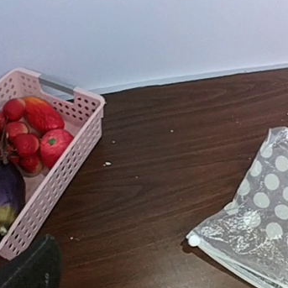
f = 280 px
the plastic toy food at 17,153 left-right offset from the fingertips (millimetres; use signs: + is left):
238
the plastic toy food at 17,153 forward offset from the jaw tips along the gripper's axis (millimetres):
250
